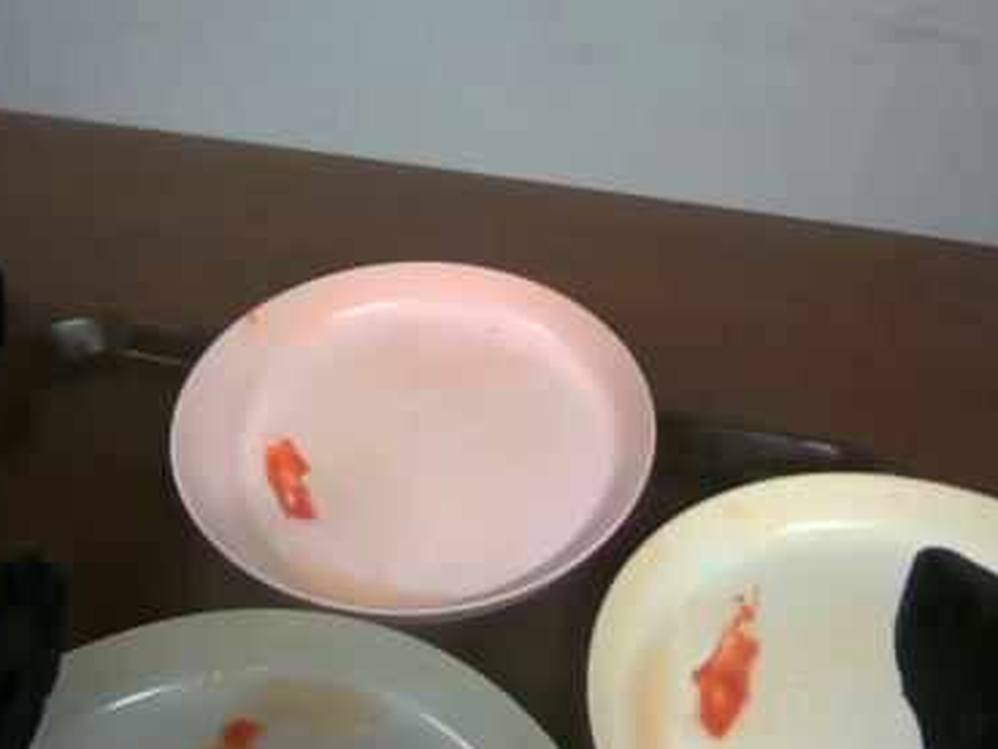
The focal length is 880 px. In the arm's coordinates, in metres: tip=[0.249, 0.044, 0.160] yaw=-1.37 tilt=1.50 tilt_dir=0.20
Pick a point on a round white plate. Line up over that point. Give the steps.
Round white plate: pixel (799, 542)
Where the gripper would land: below the image
Offset right in the image ≈ 0.119 m
Offset up in the image ≈ 0.159 m
Image right, in the arm's axes = (cos(yaw), sin(yaw)) = (cos(-1.37), sin(-1.37)) = (0.199, -0.980)
Image up, in the arm's axes = (-sin(yaw), cos(yaw)) = (0.980, 0.199)
Move = offset right × image right + offset up × image up = 0.119 × (0.199, -0.980) + 0.159 × (0.980, 0.199) = (0.180, -0.085) m
Goal = tip + move = (0.249, 0.044) + (0.180, -0.085) = (0.429, -0.041) m
Distance to move = √(0.180² + (-0.085)²) = 0.199 m
Lined up before moving (within 0.02 m)? 0.199 ≥ 0.02, so no
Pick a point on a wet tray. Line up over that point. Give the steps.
Wet tray: pixel (25, 469)
Where the gripper would land: below the image
Offset right in the image ≈ -0.174 m
Offset up in the image ≈ 0.199 m
Image right, in the arm's axes = (cos(yaw), sin(yaw)) = (cos(-1.37), sin(-1.37)) = (0.199, -0.980)
Image up, in the arm's axes = (-sin(yaw), cos(yaw)) = (0.980, 0.199)
Move = offset right × image right + offset up × image up = -0.174 × (0.199, -0.980) + 0.199 × (0.980, 0.199) = (0.160, 0.210) m
Goal = tip + move = (0.249, 0.044) + (0.160, 0.210) = (0.409, 0.254) m
Distance to move = √(0.160² + 0.210²) = 0.264 m
Lined up before moving (within 0.02 m)? 0.264 ≥ 0.02, so no
